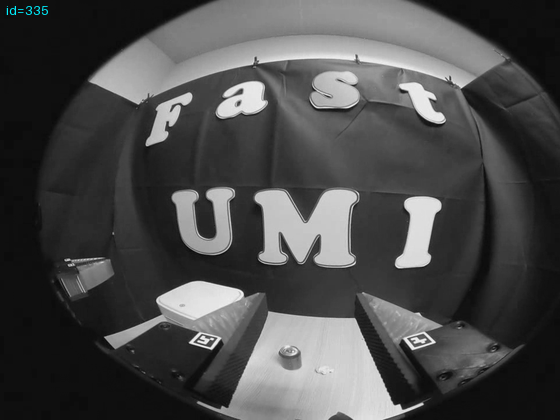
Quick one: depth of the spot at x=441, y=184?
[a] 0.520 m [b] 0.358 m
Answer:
a
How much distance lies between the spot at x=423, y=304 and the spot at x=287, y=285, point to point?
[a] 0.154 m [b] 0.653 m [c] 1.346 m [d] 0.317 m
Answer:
b
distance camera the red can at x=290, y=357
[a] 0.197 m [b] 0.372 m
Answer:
b
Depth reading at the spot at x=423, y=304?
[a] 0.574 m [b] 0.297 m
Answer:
a
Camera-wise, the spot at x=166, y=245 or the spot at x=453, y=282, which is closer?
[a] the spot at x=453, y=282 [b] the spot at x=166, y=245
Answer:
a
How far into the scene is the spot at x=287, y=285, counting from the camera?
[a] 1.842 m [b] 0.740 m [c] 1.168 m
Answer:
b
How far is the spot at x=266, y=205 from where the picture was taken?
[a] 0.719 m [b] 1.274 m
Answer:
a
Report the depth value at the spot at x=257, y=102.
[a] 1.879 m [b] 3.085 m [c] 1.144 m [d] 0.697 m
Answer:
d
